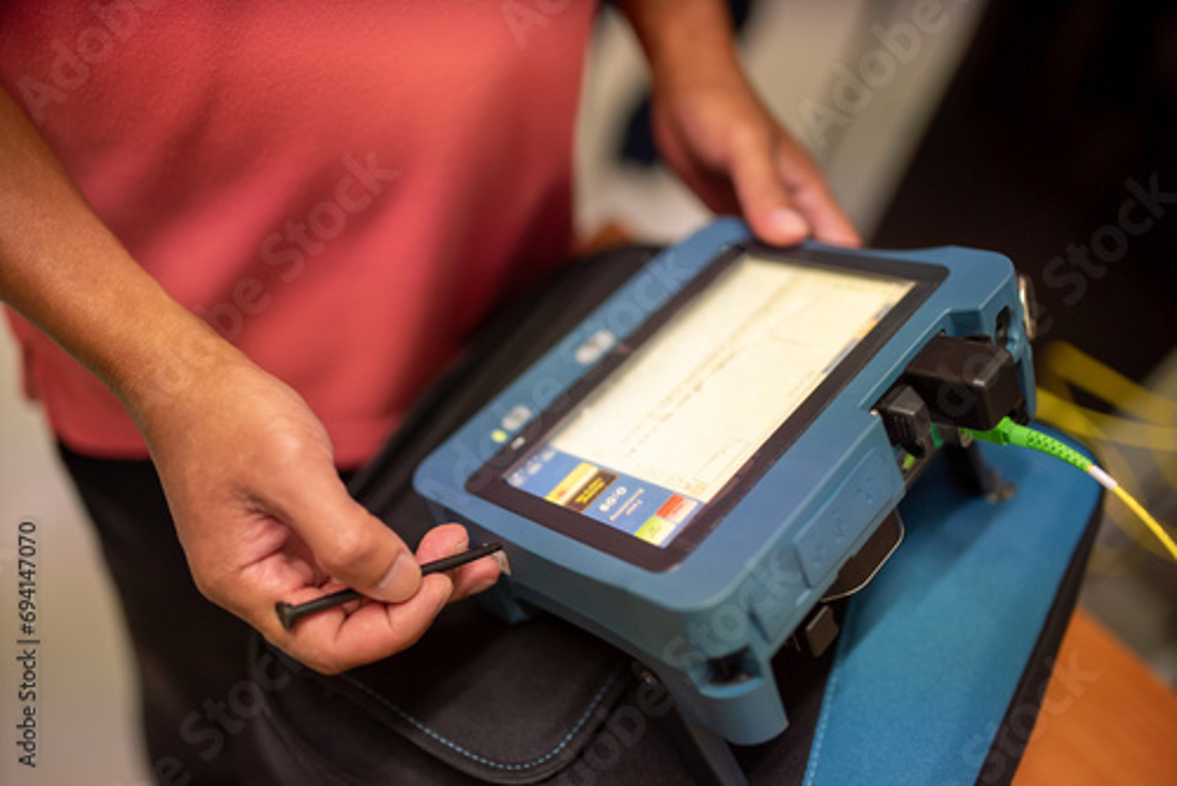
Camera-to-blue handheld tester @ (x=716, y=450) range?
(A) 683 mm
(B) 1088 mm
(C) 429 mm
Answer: (C) 429 mm
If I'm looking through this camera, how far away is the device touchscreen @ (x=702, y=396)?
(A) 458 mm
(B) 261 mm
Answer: (A) 458 mm
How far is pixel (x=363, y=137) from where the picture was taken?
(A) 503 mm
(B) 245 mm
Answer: (A) 503 mm
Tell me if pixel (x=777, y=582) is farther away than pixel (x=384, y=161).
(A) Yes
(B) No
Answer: (B) No
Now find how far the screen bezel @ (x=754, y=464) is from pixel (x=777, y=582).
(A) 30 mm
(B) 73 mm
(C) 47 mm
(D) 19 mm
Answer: (C) 47 mm
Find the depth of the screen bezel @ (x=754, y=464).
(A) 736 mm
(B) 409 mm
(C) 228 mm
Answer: (B) 409 mm
